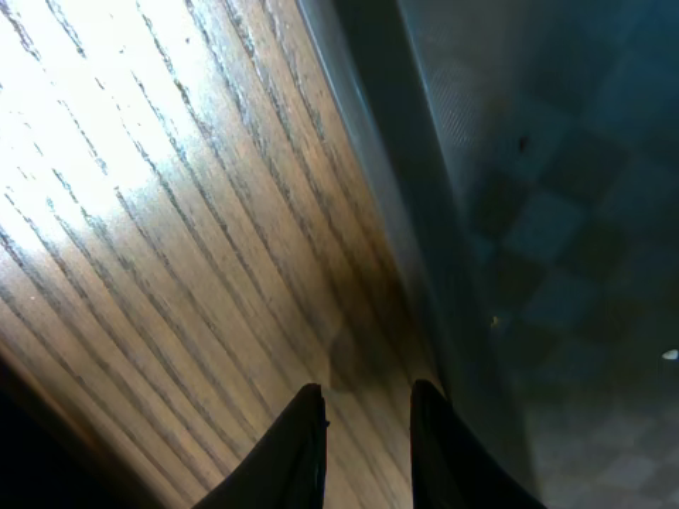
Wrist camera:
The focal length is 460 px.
1. Compare the depth of the spot at (x=270, y=241) and the spot at (x=150, y=461); which is closer to the camera?
The spot at (x=270, y=241)
2. Compare the depth of the spot at (x=433, y=461) and the spot at (x=320, y=307); which is closer to the camera?
The spot at (x=433, y=461)
3. Could you estimate how far the spot at (x=450, y=209) is from the camera?
86 millimeters
4. How far is the spot at (x=270, y=241) away from the spot at (x=320, y=307)?
18 millimeters
5. How distant is the spot at (x=433, y=461) from the spot at (x=509, y=137)?
55 millimeters
